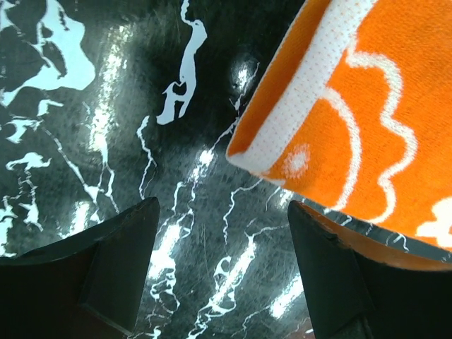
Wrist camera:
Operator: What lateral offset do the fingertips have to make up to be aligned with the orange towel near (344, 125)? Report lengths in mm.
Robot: Probably 62 millimeters right.
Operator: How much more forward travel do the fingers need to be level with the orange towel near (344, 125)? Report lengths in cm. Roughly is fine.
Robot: Estimated 3 centimeters.
